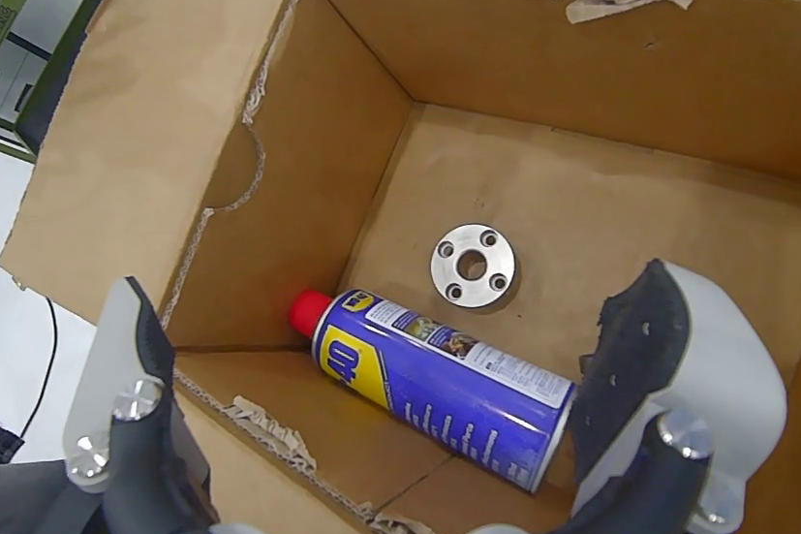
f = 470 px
Input: Suppose a sheet of paper hides the photo's right half. Would most of the box seen at <714, 20> be hidden?
(A) no
(B) yes
Output: B
Input: If something is placed just right of the round metal flange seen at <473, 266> in the picture, is it on the side of the round metal flange that faces the red cap seen at <309, 305>?
(A) yes
(B) no
Output: B
Input: Because of the box seen at <714, 20>, which side of the frame is the risky lane, left or right?
(A) left
(B) right
Output: B
Input: Would it be false to say the round metal flange is to the left of the red cap seen at <309, 305> from the camera's view?
(A) yes
(B) no
Output: A
